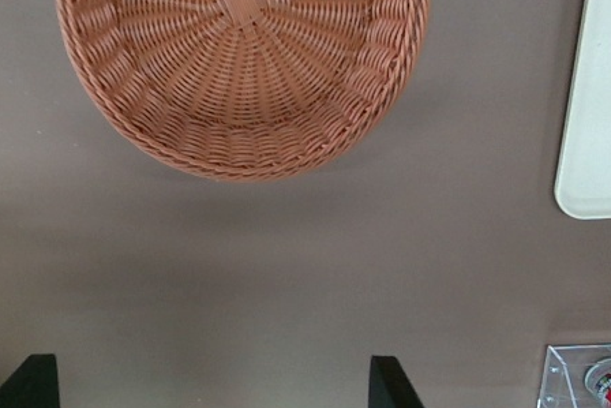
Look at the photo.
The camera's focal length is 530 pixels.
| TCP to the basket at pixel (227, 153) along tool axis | 32.3 centimetres |
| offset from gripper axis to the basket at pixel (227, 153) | 1.3 centimetres left, 3.6 centimetres up |
